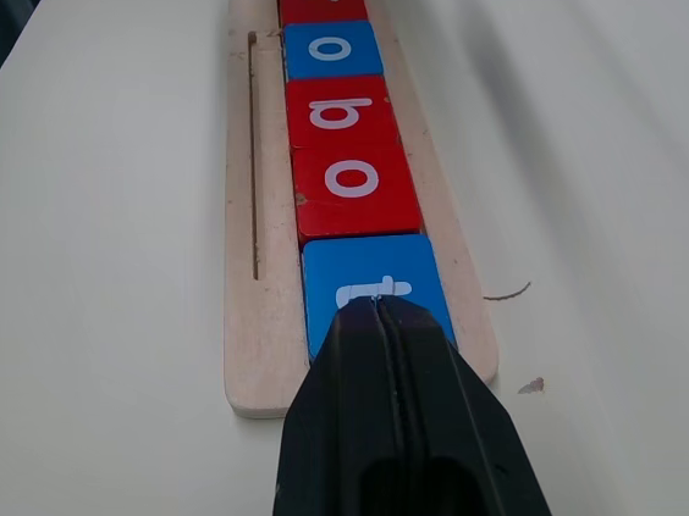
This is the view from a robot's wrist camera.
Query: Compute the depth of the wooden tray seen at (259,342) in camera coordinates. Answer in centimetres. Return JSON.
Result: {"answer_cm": 11.4}
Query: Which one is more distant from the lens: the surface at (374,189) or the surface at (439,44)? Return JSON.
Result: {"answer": "surface at (439,44)"}
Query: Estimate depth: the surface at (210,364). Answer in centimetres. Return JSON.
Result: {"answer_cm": 12.0}
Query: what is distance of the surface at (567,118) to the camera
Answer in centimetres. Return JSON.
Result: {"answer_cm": 17.6}
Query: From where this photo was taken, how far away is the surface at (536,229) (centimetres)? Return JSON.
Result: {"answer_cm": 14.6}
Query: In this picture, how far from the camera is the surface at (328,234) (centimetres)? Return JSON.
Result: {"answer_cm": 12.1}
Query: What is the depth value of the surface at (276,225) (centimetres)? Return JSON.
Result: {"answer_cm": 13.3}
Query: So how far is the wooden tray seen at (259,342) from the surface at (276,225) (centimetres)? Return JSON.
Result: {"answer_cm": 3.5}
